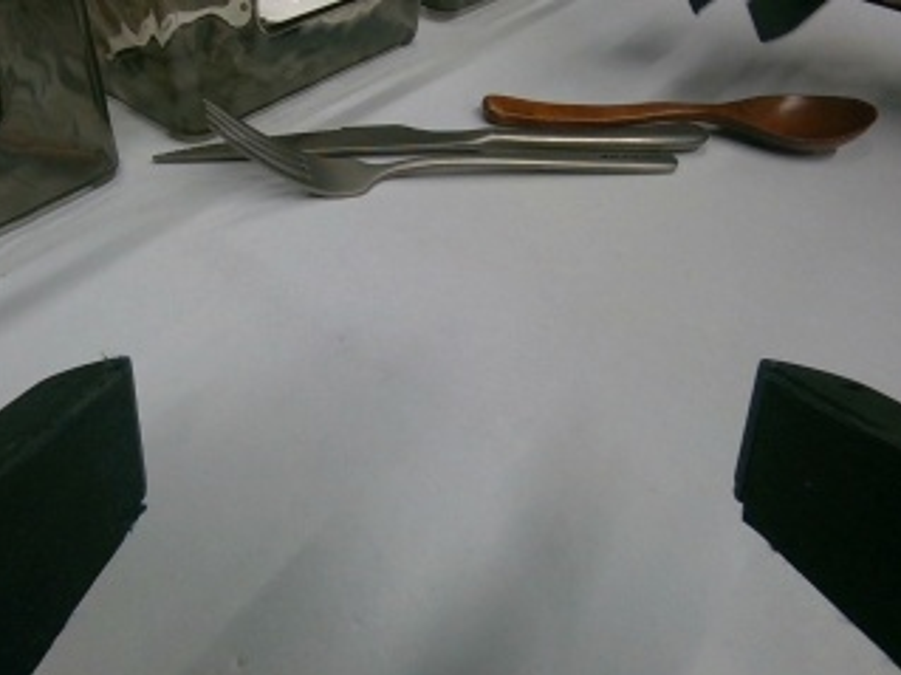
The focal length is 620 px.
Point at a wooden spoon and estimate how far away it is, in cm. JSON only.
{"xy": [800, 122], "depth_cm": 27.1}
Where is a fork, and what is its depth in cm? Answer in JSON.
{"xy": [337, 176], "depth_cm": 21.9}
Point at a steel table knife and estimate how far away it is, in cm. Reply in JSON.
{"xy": [673, 136], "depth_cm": 26.4}
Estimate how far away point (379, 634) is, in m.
0.12
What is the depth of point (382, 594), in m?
0.13
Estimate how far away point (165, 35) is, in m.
0.20
